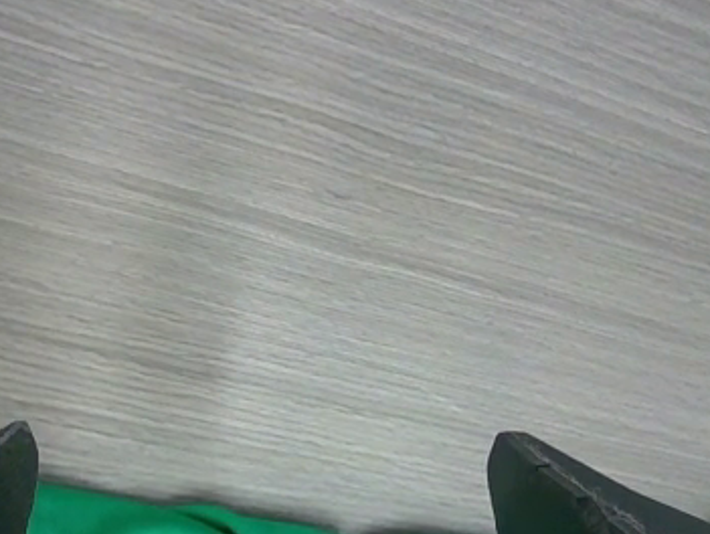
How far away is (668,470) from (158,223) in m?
0.267

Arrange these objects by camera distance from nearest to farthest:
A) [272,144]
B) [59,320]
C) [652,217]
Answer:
[59,320]
[272,144]
[652,217]

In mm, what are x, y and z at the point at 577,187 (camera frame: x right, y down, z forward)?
(101, -36, 377)

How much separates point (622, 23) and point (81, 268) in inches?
10.61

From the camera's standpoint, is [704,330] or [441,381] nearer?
[441,381]

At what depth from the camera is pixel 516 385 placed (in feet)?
1.184

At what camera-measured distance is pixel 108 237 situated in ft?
0.994

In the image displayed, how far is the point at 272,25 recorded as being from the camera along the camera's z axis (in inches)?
13.04

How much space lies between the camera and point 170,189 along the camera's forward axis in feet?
1.026

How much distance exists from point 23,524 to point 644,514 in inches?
4.01

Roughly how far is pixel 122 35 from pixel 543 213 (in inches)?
7.71

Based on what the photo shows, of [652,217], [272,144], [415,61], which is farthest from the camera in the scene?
[652,217]

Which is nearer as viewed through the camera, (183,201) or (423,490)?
(183,201)

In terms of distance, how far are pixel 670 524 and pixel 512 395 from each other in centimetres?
26.5

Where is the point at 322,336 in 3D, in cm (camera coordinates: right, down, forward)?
(-1.4, 2.9, 33.1)

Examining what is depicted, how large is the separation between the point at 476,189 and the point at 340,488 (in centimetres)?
14.3

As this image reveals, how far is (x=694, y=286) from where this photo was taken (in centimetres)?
39.7

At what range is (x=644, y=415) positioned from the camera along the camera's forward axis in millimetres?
384

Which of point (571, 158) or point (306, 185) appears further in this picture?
point (571, 158)

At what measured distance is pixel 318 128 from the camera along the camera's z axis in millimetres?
336

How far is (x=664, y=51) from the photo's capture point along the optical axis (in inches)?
15.66

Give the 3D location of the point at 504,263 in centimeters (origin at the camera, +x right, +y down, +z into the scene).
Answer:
(6.6, -0.1, 36.2)

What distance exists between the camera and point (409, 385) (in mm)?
343
